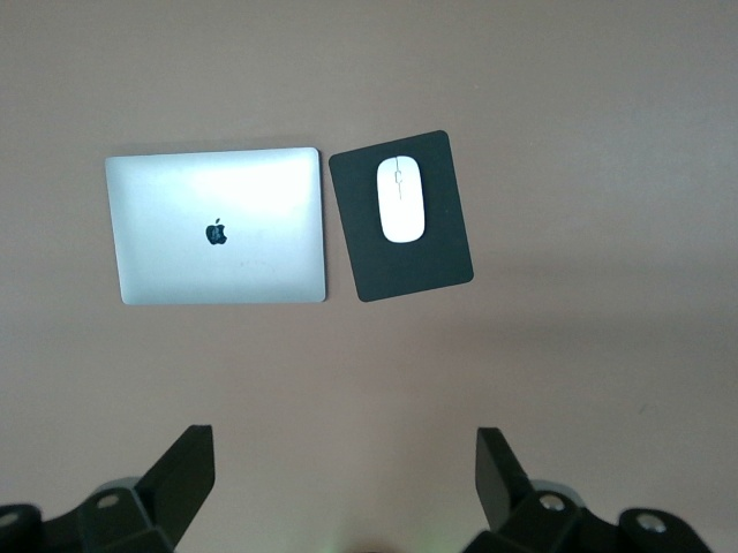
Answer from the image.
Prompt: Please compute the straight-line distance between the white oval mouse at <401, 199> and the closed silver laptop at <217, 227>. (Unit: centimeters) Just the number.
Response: 26.0

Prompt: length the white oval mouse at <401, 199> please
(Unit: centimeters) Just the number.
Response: 11.1

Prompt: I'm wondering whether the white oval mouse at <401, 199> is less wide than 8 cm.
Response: yes

